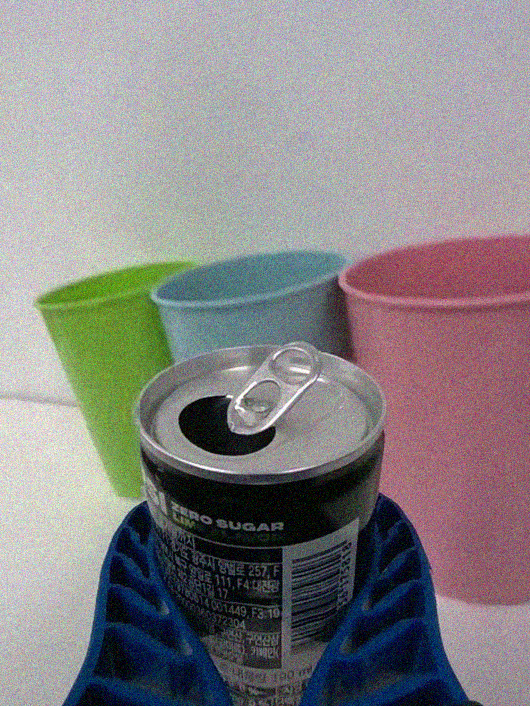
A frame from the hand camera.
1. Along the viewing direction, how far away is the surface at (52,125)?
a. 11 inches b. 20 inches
b.
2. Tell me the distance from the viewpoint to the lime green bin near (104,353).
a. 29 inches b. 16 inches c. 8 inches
b.
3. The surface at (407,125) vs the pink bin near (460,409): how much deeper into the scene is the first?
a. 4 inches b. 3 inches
a.
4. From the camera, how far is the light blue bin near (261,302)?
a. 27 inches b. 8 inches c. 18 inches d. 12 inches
d.
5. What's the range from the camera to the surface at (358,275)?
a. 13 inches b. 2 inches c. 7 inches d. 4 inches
a.
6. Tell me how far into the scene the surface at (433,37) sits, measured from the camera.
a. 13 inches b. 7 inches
a.
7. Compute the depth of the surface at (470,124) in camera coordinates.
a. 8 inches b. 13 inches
b.
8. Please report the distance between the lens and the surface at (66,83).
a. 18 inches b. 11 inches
a.
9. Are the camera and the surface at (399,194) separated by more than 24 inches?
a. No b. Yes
a.
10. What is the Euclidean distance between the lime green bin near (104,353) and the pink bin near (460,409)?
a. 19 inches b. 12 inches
b.
